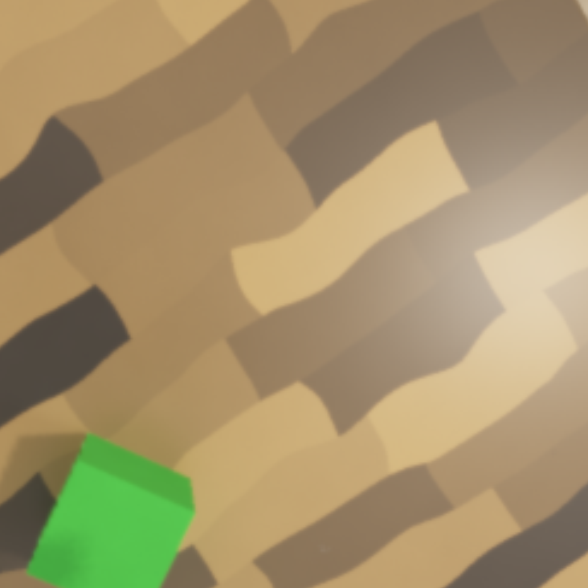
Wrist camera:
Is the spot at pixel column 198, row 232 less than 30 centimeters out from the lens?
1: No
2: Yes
2
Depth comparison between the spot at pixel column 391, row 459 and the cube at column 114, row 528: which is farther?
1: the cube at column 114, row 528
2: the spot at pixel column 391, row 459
2
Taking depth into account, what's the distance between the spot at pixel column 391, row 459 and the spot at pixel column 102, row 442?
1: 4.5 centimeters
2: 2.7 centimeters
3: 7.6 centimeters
3
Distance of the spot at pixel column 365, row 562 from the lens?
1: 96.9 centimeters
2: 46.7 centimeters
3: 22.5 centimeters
3
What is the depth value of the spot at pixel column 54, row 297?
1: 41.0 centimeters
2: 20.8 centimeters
2
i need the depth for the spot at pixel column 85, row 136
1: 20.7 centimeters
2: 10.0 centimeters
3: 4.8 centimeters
1
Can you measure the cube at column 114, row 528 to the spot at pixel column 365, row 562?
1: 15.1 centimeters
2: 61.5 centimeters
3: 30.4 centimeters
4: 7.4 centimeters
4
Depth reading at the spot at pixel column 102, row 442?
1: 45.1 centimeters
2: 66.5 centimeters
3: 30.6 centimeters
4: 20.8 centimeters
4
